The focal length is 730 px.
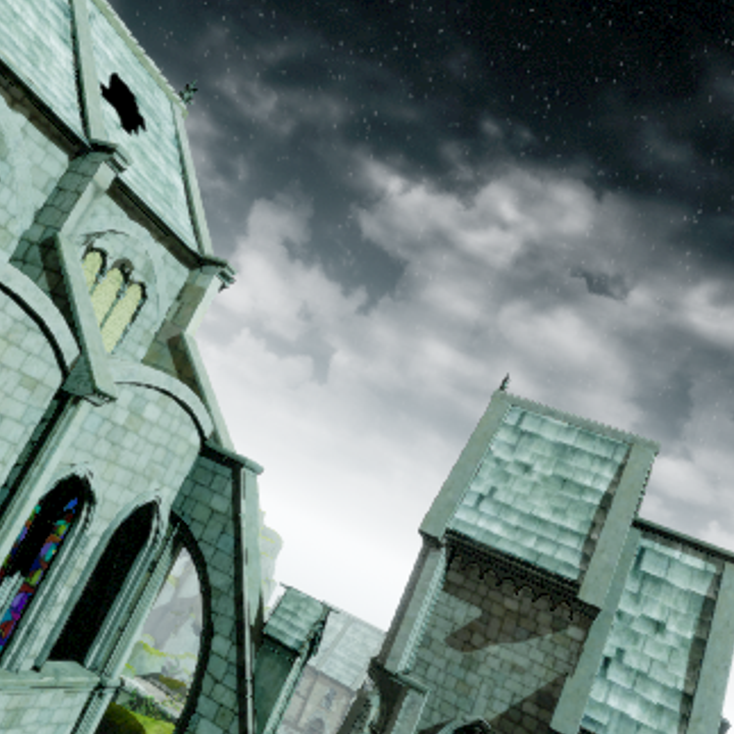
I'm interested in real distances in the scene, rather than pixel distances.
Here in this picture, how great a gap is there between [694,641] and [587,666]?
316 cm

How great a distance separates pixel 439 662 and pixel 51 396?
529 inches

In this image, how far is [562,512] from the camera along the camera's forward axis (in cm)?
2254

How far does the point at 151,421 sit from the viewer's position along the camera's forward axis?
704 inches

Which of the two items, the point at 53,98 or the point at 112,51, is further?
the point at 112,51

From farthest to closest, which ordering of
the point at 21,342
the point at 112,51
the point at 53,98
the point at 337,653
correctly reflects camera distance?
the point at 337,653 → the point at 112,51 → the point at 53,98 → the point at 21,342

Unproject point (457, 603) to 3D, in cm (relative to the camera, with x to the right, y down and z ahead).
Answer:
(267, 690, 2204)

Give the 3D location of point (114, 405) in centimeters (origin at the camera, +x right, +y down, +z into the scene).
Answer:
(-576, 83, 1659)

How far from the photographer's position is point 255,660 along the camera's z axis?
17.9 m

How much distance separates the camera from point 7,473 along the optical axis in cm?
1451

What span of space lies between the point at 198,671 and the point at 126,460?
5.39 metres

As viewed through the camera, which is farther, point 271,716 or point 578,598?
point 578,598

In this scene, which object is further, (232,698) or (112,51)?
(112,51)

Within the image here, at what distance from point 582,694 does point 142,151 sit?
1974 cm

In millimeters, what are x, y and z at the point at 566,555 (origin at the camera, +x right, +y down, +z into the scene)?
(5751, 5359, 21462)

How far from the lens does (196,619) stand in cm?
8093

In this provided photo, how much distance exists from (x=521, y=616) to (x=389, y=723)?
4.79 metres

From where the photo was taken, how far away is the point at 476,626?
21673 millimetres

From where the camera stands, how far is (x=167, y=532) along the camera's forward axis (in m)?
19.6

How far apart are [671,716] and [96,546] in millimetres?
15267

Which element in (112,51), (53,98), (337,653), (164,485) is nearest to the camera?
(53,98)

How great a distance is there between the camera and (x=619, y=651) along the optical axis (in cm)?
2097

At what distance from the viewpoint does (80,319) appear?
1535 cm
